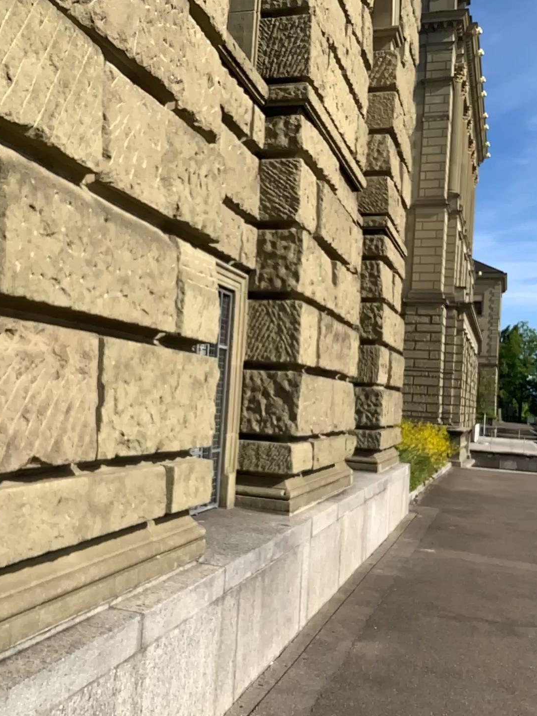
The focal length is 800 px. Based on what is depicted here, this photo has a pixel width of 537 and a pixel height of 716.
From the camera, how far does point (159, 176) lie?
333 centimetres

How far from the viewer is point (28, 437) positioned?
2.37m

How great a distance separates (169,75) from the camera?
343 centimetres

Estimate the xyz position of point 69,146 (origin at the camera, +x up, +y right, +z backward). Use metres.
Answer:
(0.71, -0.66, -2.65)

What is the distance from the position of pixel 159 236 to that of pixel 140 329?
0.45 metres

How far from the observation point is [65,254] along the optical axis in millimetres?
2591

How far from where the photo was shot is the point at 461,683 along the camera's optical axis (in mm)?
4459

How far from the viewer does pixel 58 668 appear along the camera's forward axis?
238cm

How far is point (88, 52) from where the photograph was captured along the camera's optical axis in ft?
8.93

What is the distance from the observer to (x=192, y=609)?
11.2ft

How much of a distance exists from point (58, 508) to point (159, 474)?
863 mm

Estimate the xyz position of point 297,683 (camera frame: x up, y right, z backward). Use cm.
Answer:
(-173, 15, -427)

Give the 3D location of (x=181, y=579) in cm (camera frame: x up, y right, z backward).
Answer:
(-96, -38, -348)

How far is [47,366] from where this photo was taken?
248 centimetres
